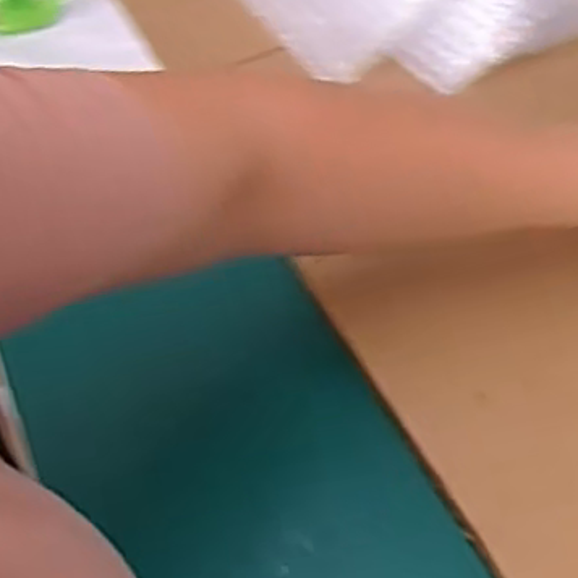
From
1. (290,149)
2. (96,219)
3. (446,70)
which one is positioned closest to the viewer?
(96,219)

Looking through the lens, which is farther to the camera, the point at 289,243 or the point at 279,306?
the point at 279,306

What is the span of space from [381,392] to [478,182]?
4.81 inches

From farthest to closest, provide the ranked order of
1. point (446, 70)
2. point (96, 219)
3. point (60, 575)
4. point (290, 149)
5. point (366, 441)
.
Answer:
point (446, 70) → point (366, 441) → point (290, 149) → point (96, 219) → point (60, 575)

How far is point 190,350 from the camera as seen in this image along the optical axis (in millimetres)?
520

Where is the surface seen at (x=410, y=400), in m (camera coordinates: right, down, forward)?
(0.063, 0.057, 0.508)

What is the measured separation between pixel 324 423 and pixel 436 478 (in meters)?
0.06

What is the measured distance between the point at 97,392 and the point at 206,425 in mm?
56

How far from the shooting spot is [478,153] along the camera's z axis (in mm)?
449

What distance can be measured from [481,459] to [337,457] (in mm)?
72

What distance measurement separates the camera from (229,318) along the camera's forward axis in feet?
1.71

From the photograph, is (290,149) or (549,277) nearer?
(290,149)

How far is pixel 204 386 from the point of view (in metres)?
0.52

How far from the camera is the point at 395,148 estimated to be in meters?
0.45

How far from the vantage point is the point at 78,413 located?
0.51 m

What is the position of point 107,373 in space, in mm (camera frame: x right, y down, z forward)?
(-91, 42, 515)

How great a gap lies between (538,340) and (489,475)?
80 mm

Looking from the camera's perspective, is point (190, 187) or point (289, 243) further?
point (289, 243)

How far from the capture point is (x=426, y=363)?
0.52m

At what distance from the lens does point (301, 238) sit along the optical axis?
1.542 feet

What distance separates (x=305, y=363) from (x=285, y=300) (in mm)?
35

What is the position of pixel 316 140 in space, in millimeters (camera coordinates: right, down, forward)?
(12, -67, 437)

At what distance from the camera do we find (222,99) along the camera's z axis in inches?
16.77
